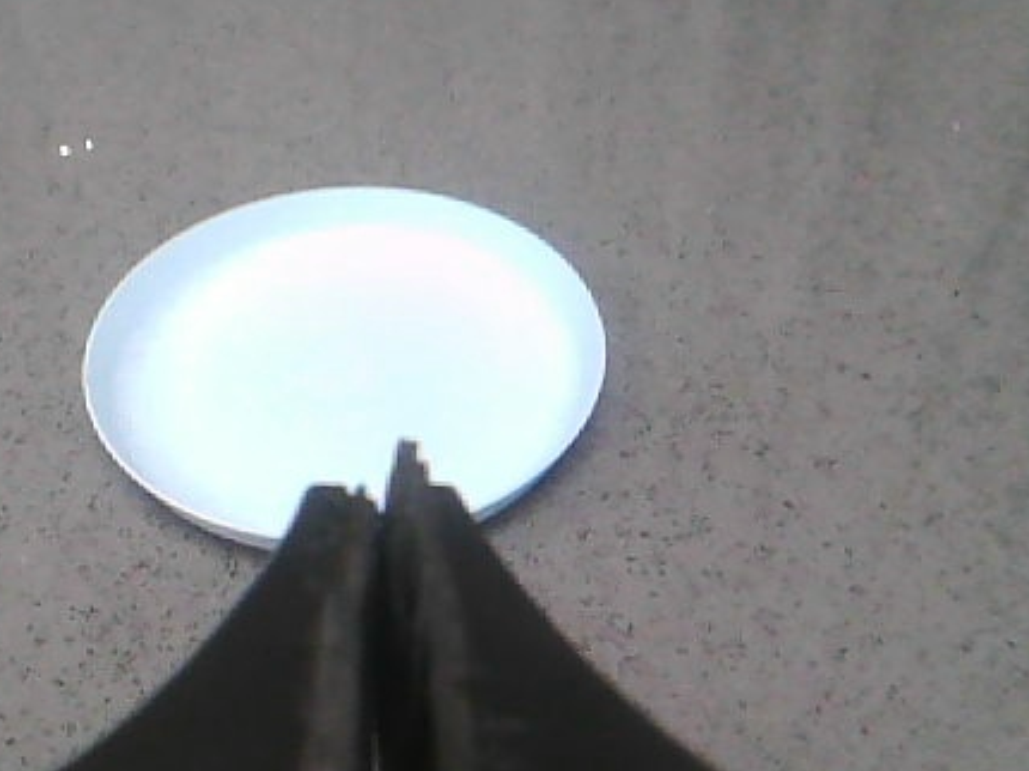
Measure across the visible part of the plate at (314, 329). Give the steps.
Real span ≈ 18.4 cm
Edge pixels: (87, 394), (602, 326)
Span in the image = √((602 - 87)² + (394 - 326)²) = 519 px
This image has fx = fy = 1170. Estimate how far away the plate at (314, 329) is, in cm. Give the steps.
Distance = focal length · real span / span in the image = 1170 · 18.4 / 519 = 41.5 cm
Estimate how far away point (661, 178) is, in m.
0.525
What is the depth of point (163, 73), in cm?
62.1
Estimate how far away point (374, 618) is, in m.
0.099
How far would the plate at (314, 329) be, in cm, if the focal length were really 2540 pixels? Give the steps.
Distance = focal length · real span / span in the image = 2540 · 18.4 / 519 = 90.1 cm
